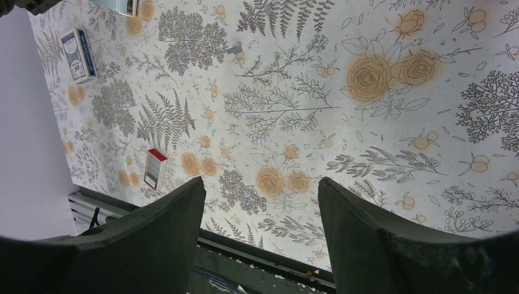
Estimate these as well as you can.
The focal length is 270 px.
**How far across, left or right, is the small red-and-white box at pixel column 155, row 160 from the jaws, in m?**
Left: 0.182 m

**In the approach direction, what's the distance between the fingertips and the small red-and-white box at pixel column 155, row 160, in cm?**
19.5 cm

